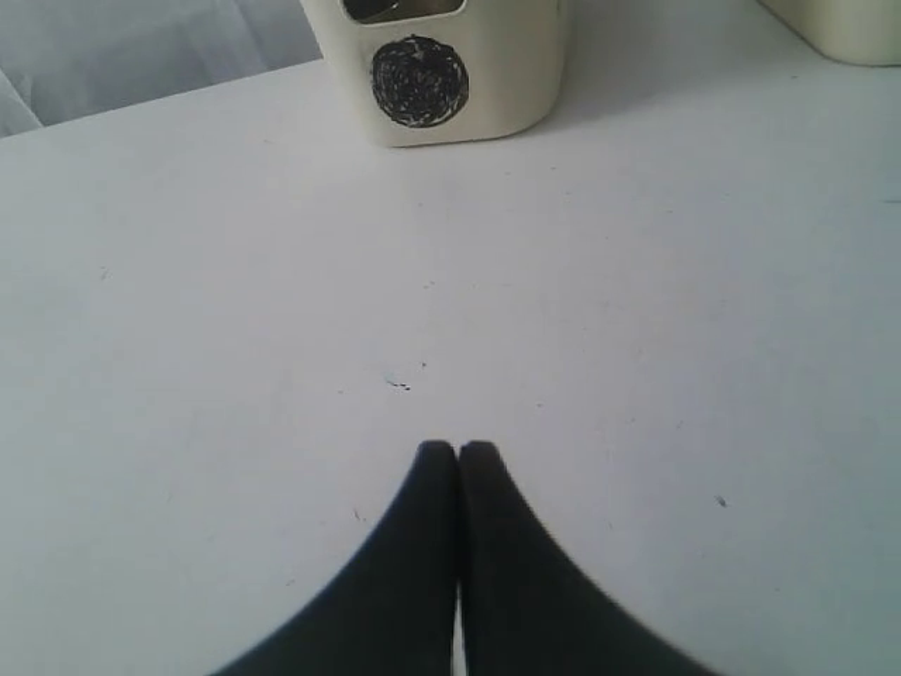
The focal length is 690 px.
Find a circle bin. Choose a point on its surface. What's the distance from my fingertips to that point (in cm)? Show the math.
Where the fingertips would meet: pixel (457, 491), depth ≈ 12.0 cm
Circle bin: pixel (444, 72), depth ≈ 45.0 cm
Ahead = object depth - fingertip depth = 45.0 - 12.0 = 33.0 cm
Right of the fingertips ≈ -0.4 cm
Down from the fingertips ≈ -18.3 cm
Distance = √(ahead² + right² + down²) = √(33.0² + (-0.4)² + (-18.3)²) = 37.7 cm
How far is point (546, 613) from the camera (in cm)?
6.9
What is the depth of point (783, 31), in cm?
51.0
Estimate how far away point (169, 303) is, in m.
0.423
